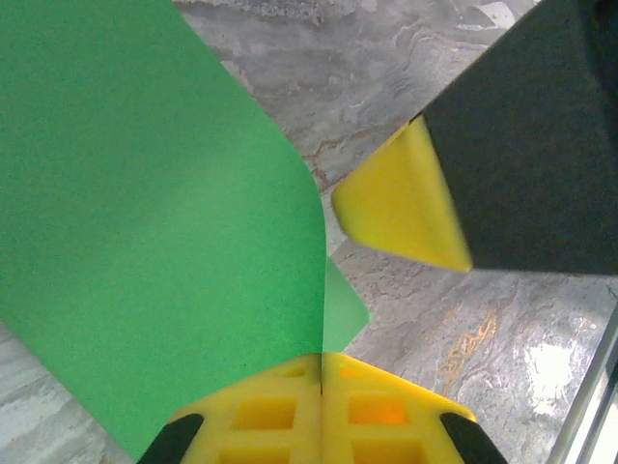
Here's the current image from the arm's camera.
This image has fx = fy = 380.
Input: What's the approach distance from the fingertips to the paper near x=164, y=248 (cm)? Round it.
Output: I'd say 5 centimeters.
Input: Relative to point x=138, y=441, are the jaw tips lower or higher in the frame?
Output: In the frame, the jaw tips appear higher than point x=138, y=441.
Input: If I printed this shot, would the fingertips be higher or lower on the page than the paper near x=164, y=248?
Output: In the shot, the fingertips appear lower than the paper near x=164, y=248.
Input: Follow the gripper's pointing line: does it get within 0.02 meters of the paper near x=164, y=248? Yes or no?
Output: No
